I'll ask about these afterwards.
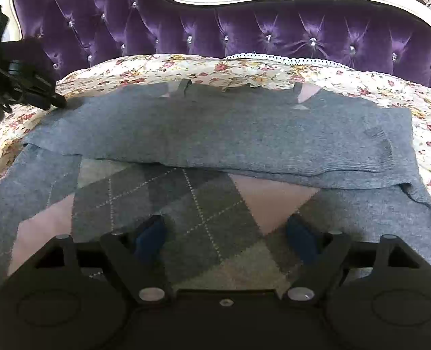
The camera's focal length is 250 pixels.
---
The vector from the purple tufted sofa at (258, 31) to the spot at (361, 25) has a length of 22.7 cm.
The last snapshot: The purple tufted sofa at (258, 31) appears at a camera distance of 48.5 cm.
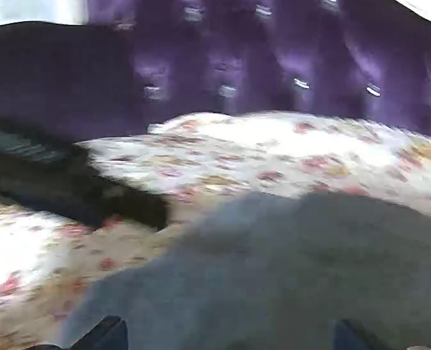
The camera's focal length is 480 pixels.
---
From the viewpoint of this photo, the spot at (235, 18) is 65.8 cm away.
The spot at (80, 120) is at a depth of 64.1 cm.
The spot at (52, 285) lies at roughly 33.4 cm from the camera.
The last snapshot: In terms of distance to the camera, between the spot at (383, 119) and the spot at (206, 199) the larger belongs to the spot at (383, 119).
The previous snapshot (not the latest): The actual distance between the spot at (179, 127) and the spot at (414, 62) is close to 51.3 cm.
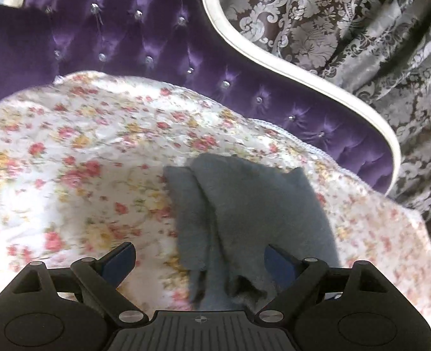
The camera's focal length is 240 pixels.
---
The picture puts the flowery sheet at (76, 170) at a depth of 24.8 cm.
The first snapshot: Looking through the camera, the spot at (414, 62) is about 37.3 cm away.
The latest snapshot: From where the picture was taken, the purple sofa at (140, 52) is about 47.9 cm away.
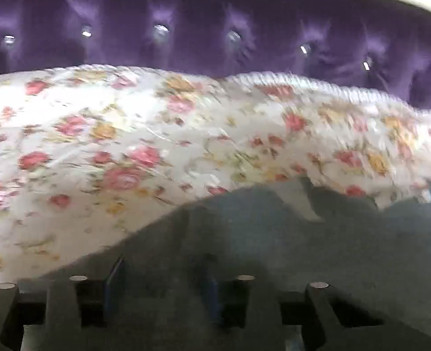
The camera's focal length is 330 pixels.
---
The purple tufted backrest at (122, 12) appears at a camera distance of 36.4 cm.
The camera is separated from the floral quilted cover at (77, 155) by 23.5 cm.
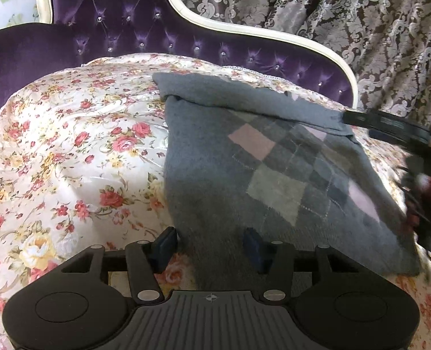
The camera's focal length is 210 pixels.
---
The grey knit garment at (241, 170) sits 22.4 cm from the camera.
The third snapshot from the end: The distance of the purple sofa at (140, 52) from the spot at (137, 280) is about 48.6 cm.
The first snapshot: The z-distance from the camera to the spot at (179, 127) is 24.4 cm.
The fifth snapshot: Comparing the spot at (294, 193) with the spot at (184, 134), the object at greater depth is the spot at (184, 134).
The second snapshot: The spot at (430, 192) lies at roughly 40.8 cm from the camera.
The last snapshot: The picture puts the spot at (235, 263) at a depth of 14.1 cm.
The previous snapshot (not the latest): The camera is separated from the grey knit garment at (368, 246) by 19.9 cm.
